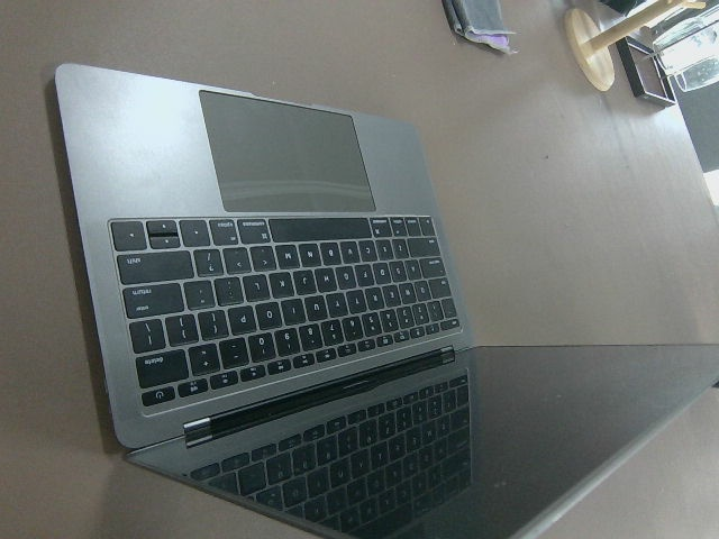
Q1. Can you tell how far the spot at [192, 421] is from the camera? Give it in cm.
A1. 28.5

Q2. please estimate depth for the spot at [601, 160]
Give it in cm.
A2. 81.2

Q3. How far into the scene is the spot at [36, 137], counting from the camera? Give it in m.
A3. 0.277

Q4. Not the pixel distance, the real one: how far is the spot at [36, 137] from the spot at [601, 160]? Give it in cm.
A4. 77.3

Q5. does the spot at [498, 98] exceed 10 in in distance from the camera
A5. yes

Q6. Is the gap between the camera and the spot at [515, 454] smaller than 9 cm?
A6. no

